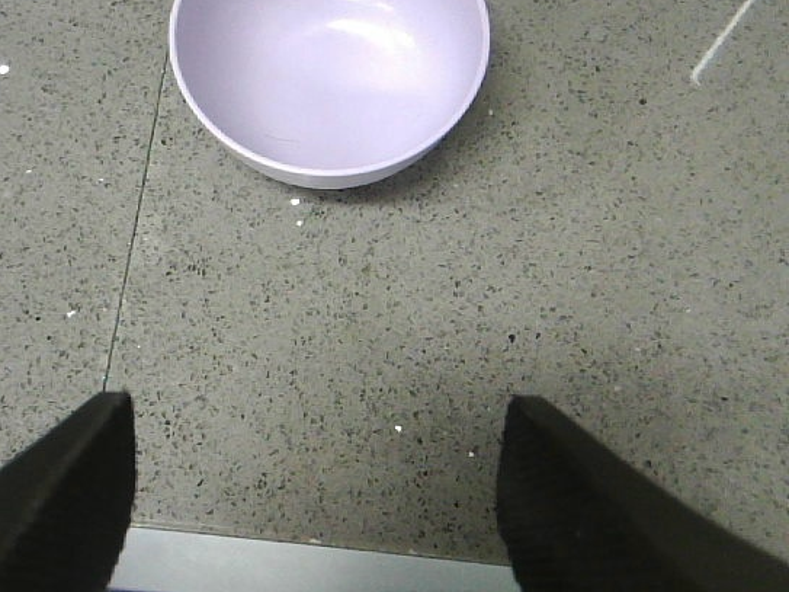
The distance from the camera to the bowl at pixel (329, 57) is 35.0 centimetres.
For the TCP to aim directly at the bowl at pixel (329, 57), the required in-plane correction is 0.6 centimetres to the right and 4.0 centimetres up.
